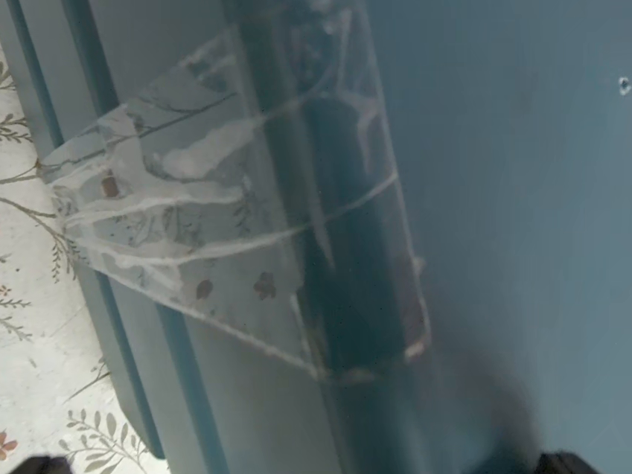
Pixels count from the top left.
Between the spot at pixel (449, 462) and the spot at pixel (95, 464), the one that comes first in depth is the spot at pixel (449, 462).
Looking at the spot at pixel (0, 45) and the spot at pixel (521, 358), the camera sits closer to the spot at pixel (521, 358).
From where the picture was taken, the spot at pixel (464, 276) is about 8.9 cm away.
